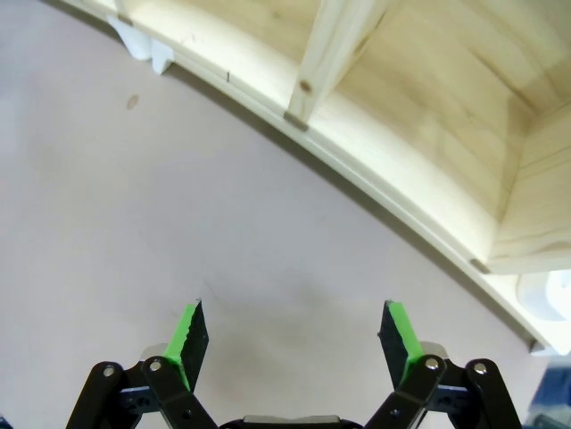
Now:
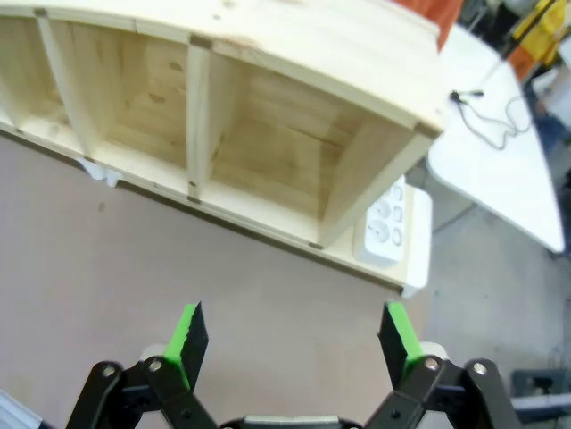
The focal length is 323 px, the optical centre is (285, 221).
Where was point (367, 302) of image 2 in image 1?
[495, 353]
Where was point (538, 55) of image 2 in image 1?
out of view
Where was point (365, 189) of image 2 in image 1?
out of view
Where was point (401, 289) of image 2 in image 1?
[534, 342]
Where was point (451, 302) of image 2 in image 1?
hidden
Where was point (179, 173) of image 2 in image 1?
[282, 66]
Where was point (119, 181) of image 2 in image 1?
[169, 65]
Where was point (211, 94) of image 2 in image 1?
out of view
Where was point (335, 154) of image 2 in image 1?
[527, 120]
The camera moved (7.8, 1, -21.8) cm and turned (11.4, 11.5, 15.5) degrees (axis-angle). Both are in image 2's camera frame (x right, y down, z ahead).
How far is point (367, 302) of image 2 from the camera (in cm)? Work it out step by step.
Same point in image 1: (495, 353)
Lens distortion: too large to triangulate
Depth ≈ 52.2 cm
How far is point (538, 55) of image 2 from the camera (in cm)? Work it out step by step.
Same point in image 1: out of view, so can't triangulate
Depth ≈ 213.0 cm
